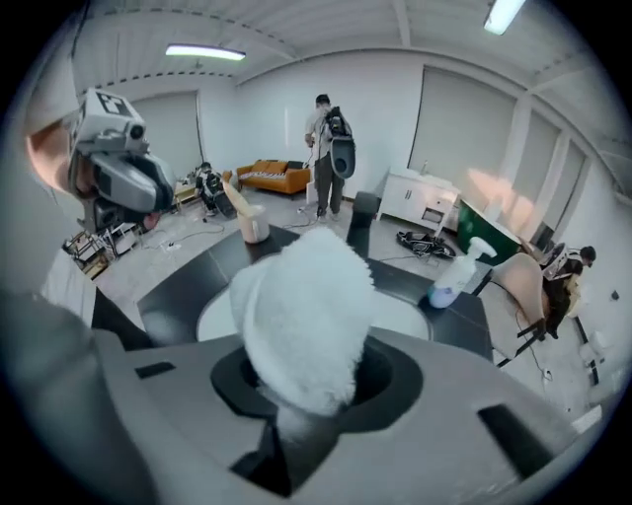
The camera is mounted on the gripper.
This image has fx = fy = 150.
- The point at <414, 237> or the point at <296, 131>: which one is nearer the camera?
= point at <414, 237>
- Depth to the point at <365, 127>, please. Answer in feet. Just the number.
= 8.5
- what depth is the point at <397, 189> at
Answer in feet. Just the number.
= 8.0
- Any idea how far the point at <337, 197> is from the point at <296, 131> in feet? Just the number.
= 8.0
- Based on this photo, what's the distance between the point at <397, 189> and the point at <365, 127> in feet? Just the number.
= 5.3
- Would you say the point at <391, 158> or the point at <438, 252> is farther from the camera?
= point at <391, 158>
